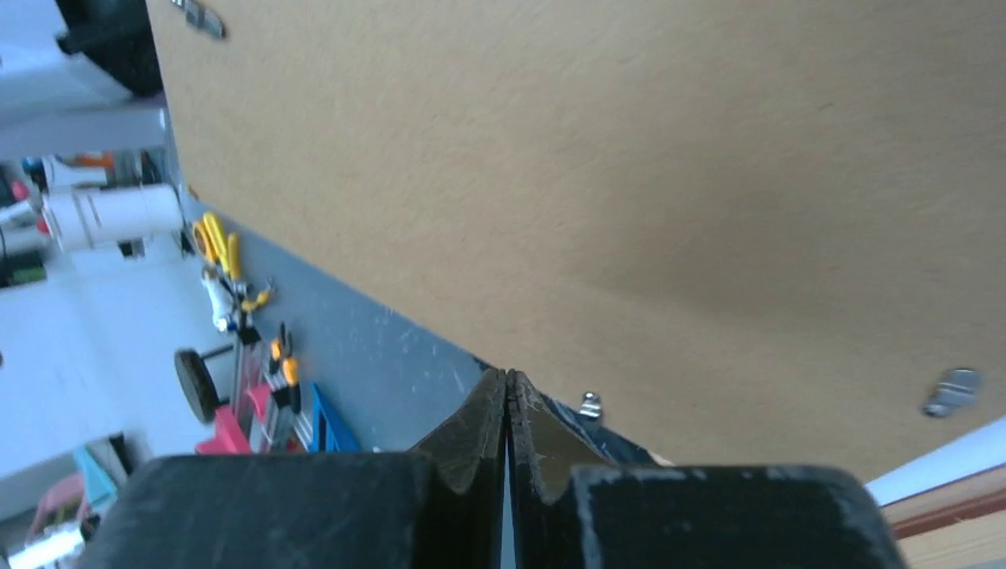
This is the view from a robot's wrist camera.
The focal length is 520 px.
Q: What gripper opening do I need for the small metal clip located at <959, 384>? Reply in plain English.
A: Roughly 11 millimetres.
Q: Find the distance between the brown board located at <664, 192> and the camera. Reply in plain English.
A: Maybe 146 millimetres.
